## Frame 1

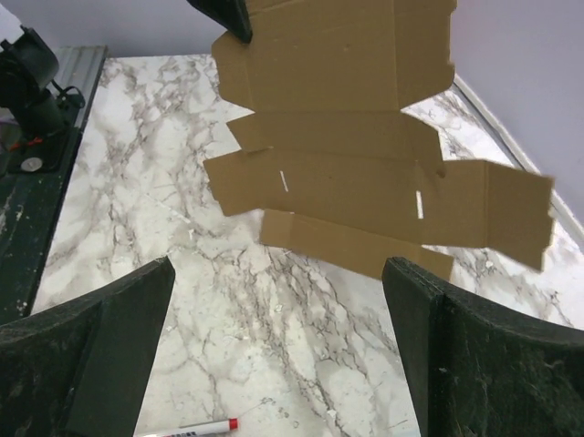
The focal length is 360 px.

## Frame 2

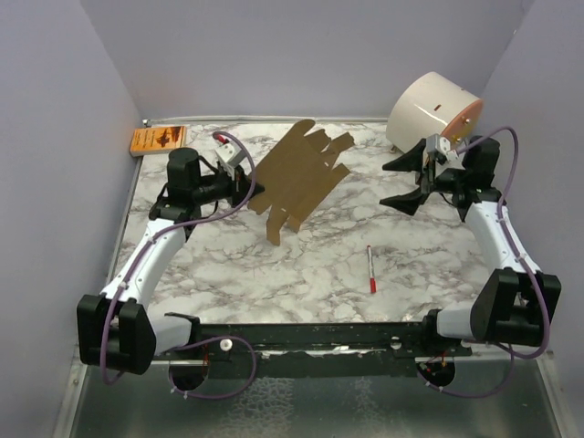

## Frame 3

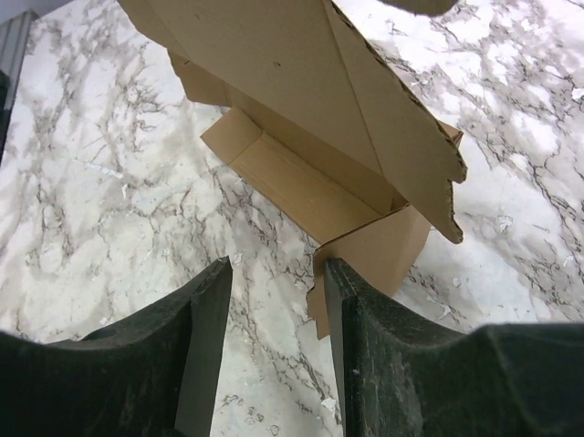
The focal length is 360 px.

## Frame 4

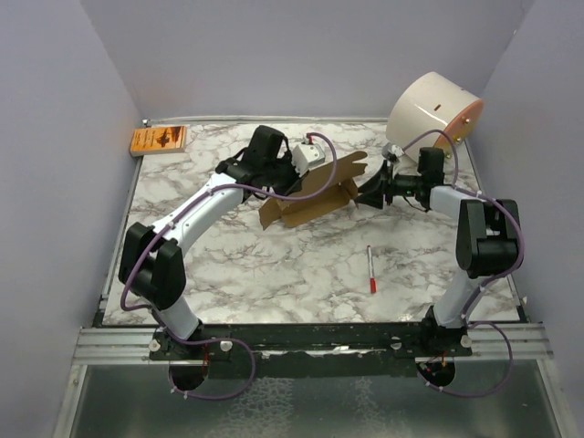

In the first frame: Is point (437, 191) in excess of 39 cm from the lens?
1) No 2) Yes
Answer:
1) No
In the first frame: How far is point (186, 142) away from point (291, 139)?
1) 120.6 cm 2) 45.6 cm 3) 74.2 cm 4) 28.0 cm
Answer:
4) 28.0 cm
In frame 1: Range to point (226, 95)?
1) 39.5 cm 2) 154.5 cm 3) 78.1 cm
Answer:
1) 39.5 cm
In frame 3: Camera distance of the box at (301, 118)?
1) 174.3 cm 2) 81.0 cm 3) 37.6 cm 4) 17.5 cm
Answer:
4) 17.5 cm
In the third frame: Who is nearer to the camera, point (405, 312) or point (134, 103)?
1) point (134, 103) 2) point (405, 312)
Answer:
2) point (405, 312)
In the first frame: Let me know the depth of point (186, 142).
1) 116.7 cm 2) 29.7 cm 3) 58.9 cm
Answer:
3) 58.9 cm
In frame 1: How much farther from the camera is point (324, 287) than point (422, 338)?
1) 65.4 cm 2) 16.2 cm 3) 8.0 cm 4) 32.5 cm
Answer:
4) 32.5 cm
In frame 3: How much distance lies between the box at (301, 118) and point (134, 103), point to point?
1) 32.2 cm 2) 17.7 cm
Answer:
1) 32.2 cm
